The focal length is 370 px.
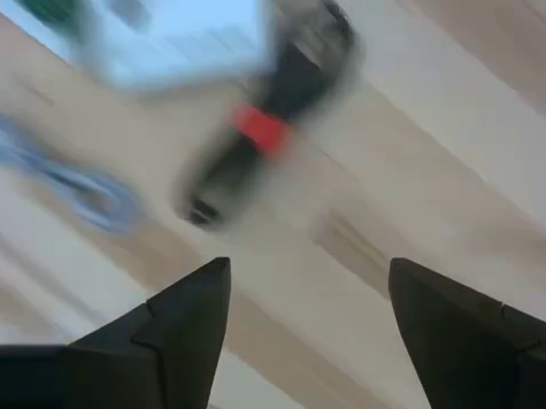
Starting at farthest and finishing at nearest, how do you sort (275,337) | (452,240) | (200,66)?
(275,337) → (452,240) → (200,66)

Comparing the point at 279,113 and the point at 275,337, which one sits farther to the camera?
the point at 275,337

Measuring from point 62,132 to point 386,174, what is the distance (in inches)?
7.60

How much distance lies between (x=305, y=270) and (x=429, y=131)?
0.105 meters

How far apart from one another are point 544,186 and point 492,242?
4.0 centimetres

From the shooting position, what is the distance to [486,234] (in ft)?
0.686

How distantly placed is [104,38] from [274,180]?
0.370ft

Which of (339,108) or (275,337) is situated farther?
(275,337)

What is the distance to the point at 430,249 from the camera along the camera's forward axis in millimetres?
214

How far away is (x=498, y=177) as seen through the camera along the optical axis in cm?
20.3

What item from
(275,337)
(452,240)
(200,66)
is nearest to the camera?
(200,66)

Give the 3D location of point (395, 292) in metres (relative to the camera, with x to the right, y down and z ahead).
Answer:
(0.034, 0.024, 0.102)

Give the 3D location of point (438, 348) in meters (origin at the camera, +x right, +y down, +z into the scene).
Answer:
(0.036, 0.031, 0.081)

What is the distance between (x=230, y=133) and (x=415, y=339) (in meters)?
0.156

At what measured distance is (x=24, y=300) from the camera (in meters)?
0.247

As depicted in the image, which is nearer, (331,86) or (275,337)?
(331,86)

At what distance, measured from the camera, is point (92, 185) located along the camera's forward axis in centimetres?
22.9

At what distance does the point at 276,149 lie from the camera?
0.615ft

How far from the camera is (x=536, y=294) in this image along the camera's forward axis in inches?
8.32

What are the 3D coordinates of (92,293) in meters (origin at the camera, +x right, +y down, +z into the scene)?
(-0.117, 0.058, 0.241)

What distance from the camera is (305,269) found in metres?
0.223

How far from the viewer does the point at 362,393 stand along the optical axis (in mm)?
233

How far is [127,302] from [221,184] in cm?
10.7
